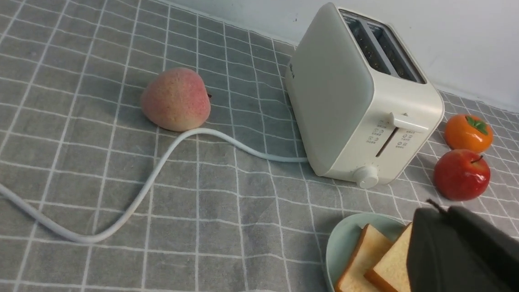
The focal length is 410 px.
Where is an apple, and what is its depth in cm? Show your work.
Location: (461, 169)
Opposite edges: (461, 149), (461, 200)
Size in the image = 200 - 149 = 51 px
True size ≈ 7.6 cm
Distance from the camera = focal length × true size / size in the image = 410 × 7.6 / 51 = 61.1 cm
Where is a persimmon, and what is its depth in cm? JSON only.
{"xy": [467, 131], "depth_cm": 72.3}
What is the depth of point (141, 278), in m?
0.372
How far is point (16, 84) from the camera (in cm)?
45.0
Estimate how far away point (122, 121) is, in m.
0.484
